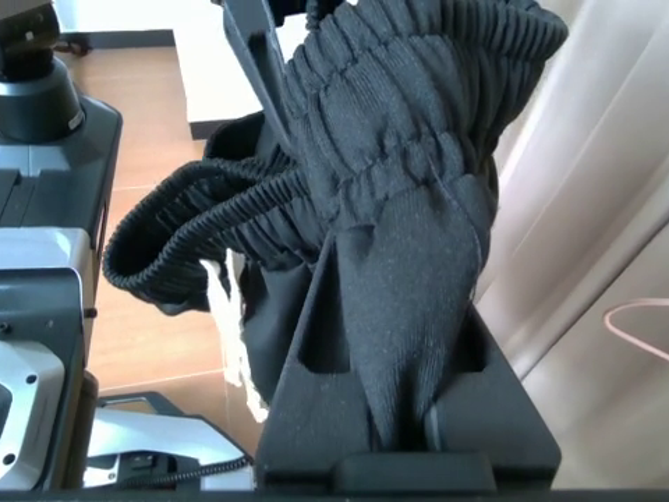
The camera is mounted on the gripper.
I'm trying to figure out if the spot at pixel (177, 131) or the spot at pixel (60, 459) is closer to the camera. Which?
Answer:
spot at pixel (60, 459)
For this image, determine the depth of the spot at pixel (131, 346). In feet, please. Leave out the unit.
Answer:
4.3
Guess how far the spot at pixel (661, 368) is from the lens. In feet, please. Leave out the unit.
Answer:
2.7
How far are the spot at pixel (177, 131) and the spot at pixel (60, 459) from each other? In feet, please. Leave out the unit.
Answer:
5.9
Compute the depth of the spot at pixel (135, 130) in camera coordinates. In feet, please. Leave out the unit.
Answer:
6.4
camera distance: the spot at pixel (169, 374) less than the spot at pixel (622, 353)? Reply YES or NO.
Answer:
NO
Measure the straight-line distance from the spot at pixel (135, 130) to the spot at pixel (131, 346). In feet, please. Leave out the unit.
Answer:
3.4
